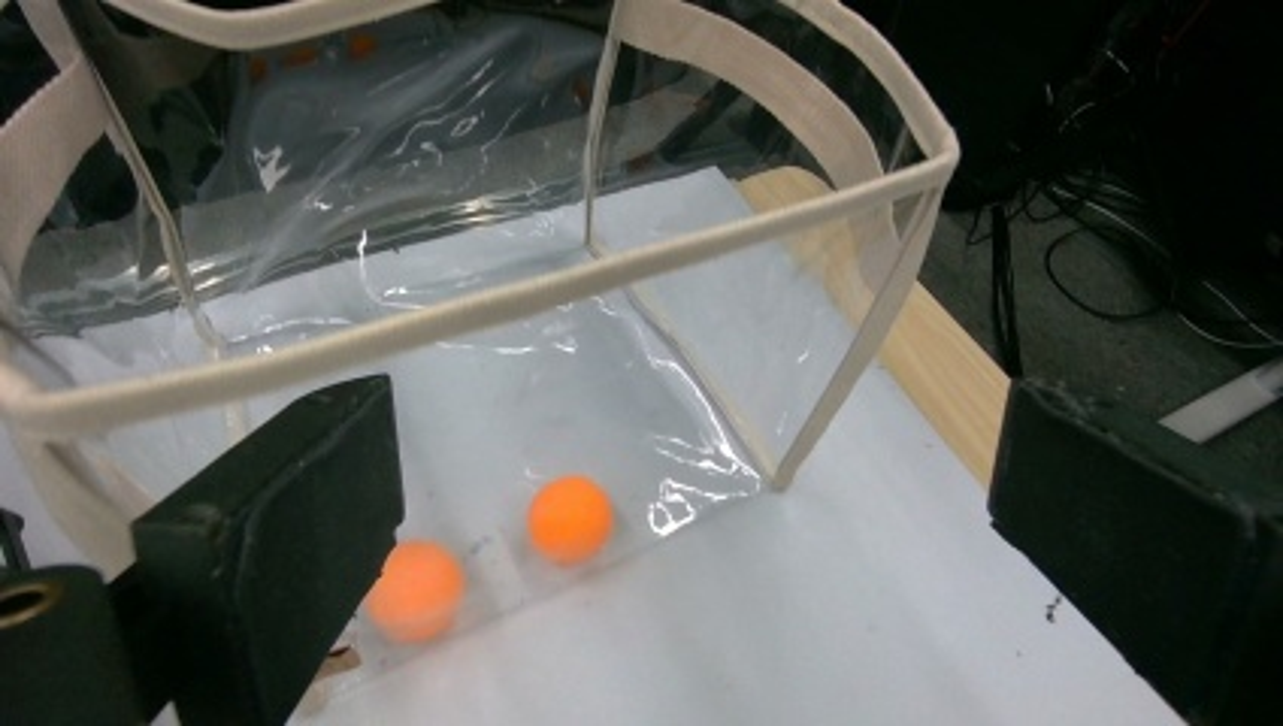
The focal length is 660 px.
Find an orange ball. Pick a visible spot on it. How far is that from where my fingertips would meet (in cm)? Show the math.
Where the fingertips would meet: at (692, 400), depth ≈ 11.2 cm
Orange ball: at (567, 518), depth ≈ 30.2 cm
Forward = object depth - fingertip depth = 30.2 - 11.2 = 19.0 cm
Right of the fingertips ≈ -4.2 cm
Down from the fingertips ≈ 6.6 cm
Total distance = sqrt(forward^2 + right^2 + down^2) = sqrt(19.0^2 + (-4.2)^2 + 6.6^2) = 20.5 cm
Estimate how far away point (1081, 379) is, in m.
1.26
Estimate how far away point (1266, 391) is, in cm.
124.6
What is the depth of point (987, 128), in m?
1.40
